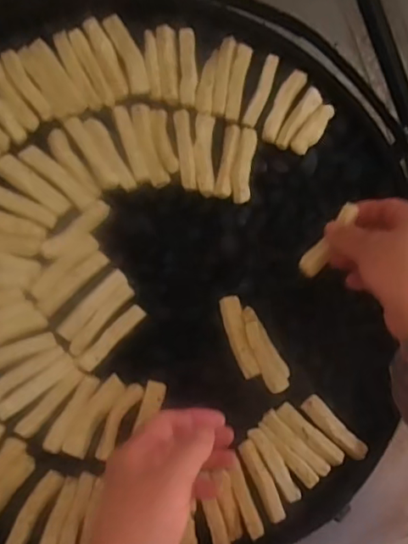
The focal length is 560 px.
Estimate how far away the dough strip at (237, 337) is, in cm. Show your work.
Edge pixels: (227, 296), (250, 379)
True size ≈ 7.8 cm
Size in pixels = √((250 − 227)² + (379 − 296)²) = 86 px
Depth = focal length × true size / size in pixels = 560 × 7.8 / 86 = 50.8 cm
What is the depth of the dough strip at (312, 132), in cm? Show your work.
Edge pixels: (331, 105), (295, 153)
True size ≈ 5.9 cm
Size in pixels = √((331 − 295)² + (153 − 105)²) = 60 px
Depth = focal length × true size / size in pixels = 560 × 5.9 / 60 = 55.1 cm
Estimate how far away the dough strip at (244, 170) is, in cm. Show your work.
Edge pixels: (248, 127), (238, 203)
True size ≈ 7.2 cm
Size in pixels = √((248 − 238)² + (203 − 127)²) = 77 px
Depth = focal length × true size / size in pixels = 560 × 7.2 / 77 = 52.4 cm
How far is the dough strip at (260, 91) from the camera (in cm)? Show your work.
Edge pixels: (276, 55), (248, 126)
True size ≈ 7.3 cm
Size in pixels = √((276 − 248)² + (126 − 55)²) = 76 px
Depth = focal length × true size / size in pixels = 560 × 7.3 / 76 = 53.8 cm
